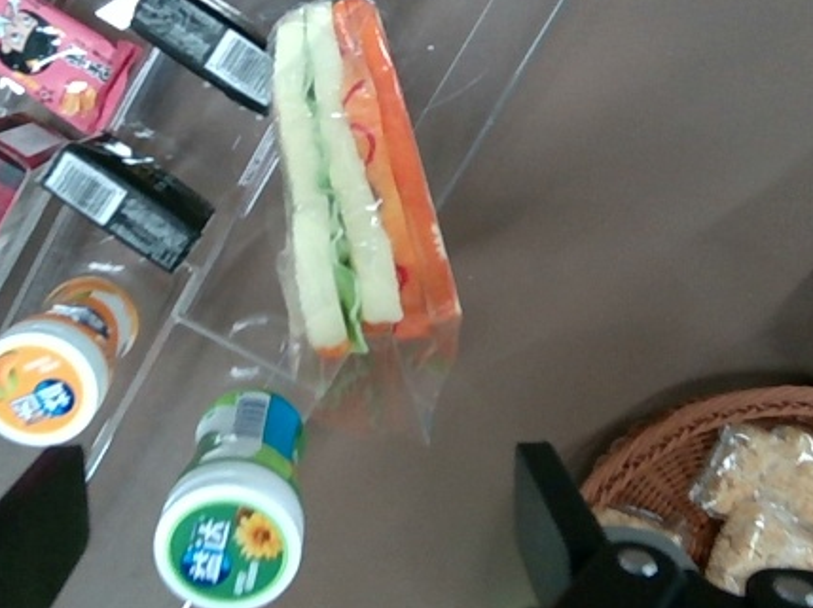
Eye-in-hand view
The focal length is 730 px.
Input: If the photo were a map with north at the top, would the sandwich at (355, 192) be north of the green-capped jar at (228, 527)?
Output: yes
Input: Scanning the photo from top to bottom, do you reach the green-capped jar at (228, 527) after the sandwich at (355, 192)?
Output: yes
